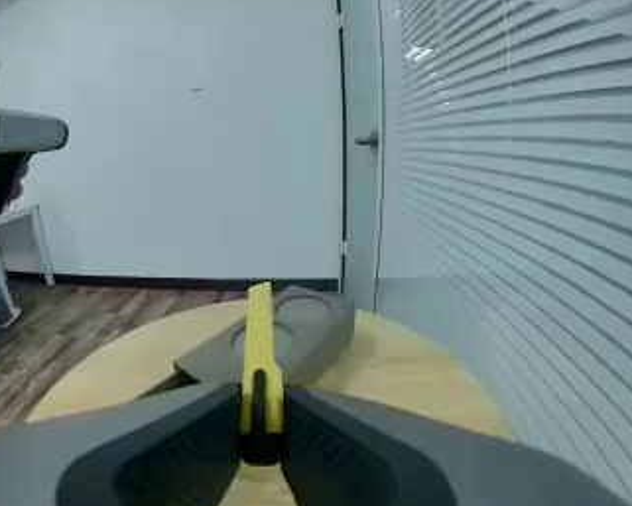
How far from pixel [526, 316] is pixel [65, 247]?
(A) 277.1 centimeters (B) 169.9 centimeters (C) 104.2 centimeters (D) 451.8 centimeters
(A) 277.1 centimeters
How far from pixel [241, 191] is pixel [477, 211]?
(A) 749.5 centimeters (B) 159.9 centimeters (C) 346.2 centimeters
(B) 159.9 centimeters
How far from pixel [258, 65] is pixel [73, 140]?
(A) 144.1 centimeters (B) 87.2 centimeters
(A) 144.1 centimeters
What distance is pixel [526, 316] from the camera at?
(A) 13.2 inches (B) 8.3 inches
(A) 13.2 inches
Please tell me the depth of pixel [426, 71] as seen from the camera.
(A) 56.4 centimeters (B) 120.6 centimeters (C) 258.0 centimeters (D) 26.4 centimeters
(A) 56.4 centimeters
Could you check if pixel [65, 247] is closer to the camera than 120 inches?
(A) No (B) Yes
(B) Yes
